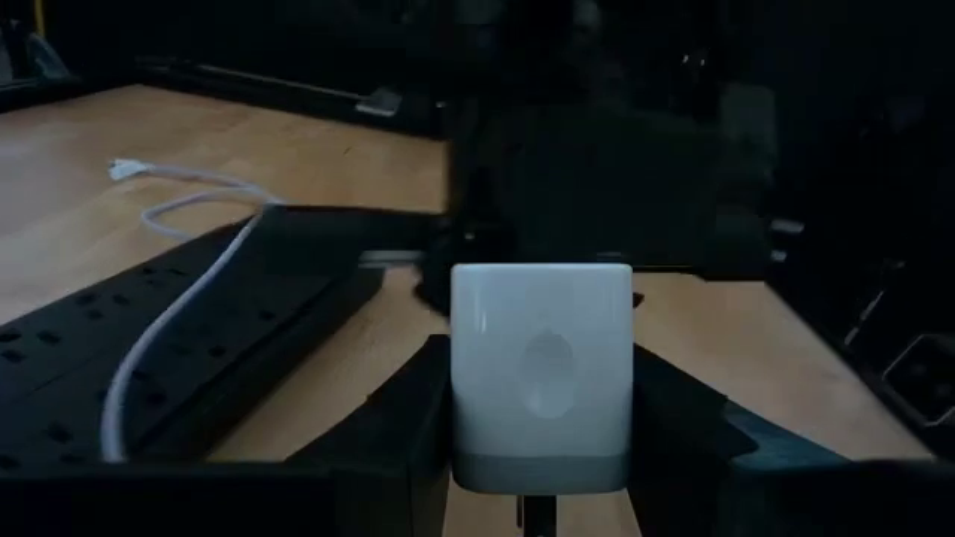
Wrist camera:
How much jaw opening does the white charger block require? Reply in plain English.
Around 31 mm, I'd say.
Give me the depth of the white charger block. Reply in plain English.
84 mm from the camera.
